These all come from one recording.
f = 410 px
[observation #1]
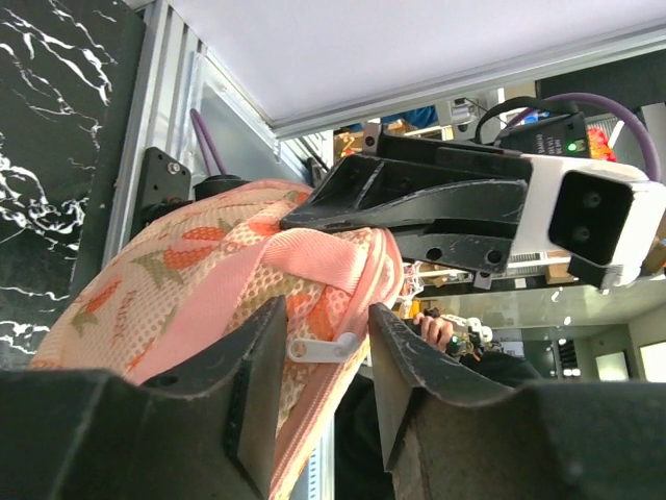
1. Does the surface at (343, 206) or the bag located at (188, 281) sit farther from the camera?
My answer is the surface at (343, 206).
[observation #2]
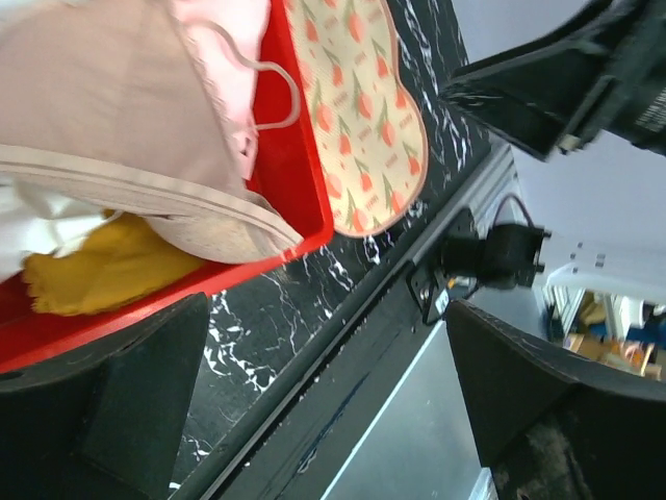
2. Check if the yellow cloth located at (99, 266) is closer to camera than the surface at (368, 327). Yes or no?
yes
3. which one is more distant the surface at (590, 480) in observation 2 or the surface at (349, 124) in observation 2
The surface at (349, 124) in observation 2 sits farther back.
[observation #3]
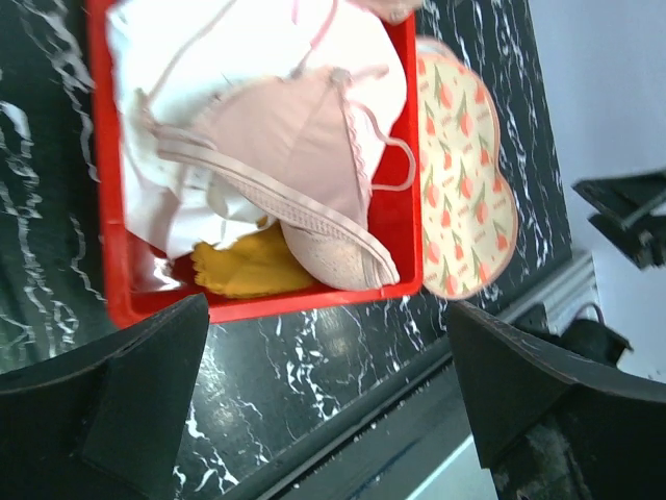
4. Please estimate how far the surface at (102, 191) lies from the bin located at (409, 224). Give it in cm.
That's roughly 28.1 centimetres.
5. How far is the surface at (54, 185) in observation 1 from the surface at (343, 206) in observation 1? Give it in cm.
Looks like 31.1 centimetres.
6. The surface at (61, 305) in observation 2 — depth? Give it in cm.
The surface at (61, 305) in observation 2 sits about 23.9 centimetres away.
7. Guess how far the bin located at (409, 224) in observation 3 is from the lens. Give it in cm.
Around 42.4 centimetres.
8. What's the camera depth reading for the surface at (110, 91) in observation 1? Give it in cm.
43.5 centimetres or so.
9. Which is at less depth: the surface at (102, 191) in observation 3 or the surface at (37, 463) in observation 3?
That would be the surface at (37, 463) in observation 3.
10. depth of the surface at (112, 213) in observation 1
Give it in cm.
I'd say 42.7 centimetres.
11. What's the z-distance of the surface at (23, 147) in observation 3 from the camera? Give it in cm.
That's 29.8 centimetres.
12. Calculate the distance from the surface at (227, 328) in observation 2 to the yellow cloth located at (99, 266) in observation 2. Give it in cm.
14.4 centimetres
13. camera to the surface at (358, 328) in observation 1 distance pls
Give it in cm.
Roughly 14.5 centimetres.
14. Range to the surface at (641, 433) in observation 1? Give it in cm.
About 3.1 centimetres.
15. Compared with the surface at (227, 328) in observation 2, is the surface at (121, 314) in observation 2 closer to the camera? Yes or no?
yes
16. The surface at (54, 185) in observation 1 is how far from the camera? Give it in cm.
Roughly 36.4 centimetres.
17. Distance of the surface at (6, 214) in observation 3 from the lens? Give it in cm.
Around 29.3 centimetres.
